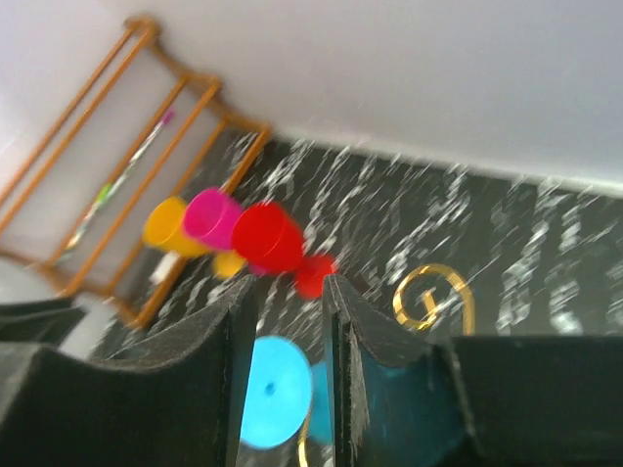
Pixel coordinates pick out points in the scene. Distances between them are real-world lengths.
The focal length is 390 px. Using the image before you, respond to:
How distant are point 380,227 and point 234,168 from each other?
0.390 m

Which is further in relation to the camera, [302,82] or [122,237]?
[122,237]

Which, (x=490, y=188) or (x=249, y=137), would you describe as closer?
(x=490, y=188)

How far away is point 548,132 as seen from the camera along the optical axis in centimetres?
46.0

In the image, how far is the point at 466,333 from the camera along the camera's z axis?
0.479 metres

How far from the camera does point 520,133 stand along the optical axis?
0.484 m

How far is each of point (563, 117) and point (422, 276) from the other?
9.98 inches

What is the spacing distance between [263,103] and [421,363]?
0.780 meters

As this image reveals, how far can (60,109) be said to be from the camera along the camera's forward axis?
709 millimetres

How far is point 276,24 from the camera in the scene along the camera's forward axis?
53.6 cm

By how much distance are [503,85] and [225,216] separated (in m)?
0.387

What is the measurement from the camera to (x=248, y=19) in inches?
21.82

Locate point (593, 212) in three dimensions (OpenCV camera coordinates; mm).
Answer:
(344, -25, 465)

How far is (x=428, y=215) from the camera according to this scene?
57.3cm

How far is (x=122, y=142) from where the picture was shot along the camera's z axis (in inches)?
31.39

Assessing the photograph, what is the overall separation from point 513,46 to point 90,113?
28.21 inches

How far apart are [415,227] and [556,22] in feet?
0.991

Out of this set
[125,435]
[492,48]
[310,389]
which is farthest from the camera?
[492,48]

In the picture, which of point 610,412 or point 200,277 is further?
point 200,277

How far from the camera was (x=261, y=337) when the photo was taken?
2.063ft

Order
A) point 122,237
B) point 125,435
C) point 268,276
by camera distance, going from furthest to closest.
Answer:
point 122,237
point 268,276
point 125,435

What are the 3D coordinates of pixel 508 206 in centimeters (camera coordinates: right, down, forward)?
(26.7, -3.7, 52.0)

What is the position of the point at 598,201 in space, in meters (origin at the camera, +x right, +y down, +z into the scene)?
(0.352, -0.040, 0.468)
